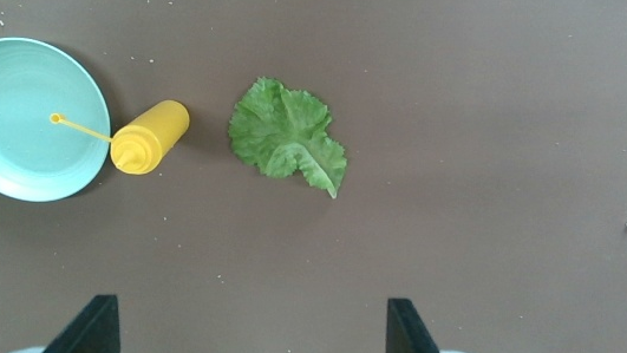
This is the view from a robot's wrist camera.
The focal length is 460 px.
If you cut the photo vertically between the leaf and the yellow bottle seen at <141, 143>, would the yellow bottle seen at <141, 143> be on the right-hand piece? -> no
Which side edge of the image is the yellow bottle seen at <141, 143> not nearer to than the leaf, left or right? -> right
